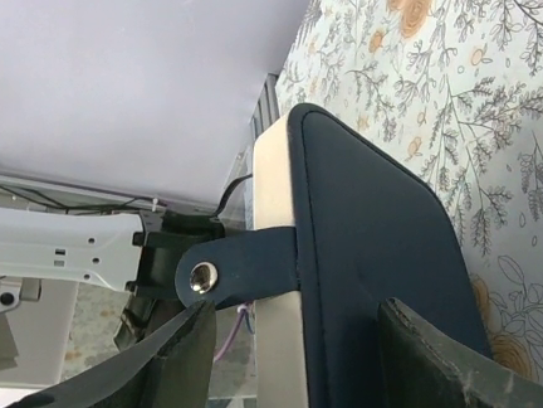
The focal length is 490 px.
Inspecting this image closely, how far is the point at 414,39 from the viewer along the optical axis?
351 millimetres

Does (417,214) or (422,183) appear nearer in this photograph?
(417,214)

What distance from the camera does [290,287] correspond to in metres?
0.138

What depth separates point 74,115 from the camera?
741 mm

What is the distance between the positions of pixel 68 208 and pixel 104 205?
58mm

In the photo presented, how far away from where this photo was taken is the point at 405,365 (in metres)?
0.109

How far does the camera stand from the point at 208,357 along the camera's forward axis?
0.134 meters

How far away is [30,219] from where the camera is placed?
425 mm

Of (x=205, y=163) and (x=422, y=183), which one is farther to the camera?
(x=205, y=163)

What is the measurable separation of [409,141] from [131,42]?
0.465 metres

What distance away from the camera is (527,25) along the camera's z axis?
0.246m

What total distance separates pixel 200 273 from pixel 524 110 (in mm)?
181

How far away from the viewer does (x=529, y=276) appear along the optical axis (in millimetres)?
212

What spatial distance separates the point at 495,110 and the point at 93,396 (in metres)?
0.245

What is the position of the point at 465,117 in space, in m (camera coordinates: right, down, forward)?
(0.111, -0.049, 0.278)

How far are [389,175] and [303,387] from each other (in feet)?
0.387

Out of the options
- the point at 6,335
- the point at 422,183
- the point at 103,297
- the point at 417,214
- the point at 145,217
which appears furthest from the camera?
the point at 103,297

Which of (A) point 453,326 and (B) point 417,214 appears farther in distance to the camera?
(B) point 417,214

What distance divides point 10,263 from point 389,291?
1.166ft

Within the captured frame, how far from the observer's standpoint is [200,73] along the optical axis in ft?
2.324

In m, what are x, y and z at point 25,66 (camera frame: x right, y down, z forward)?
(-0.323, -0.180, 0.681)

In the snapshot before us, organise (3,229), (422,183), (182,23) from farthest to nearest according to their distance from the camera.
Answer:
(182,23) → (3,229) → (422,183)

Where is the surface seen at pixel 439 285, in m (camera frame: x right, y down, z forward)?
(0.069, 0.033, 0.198)
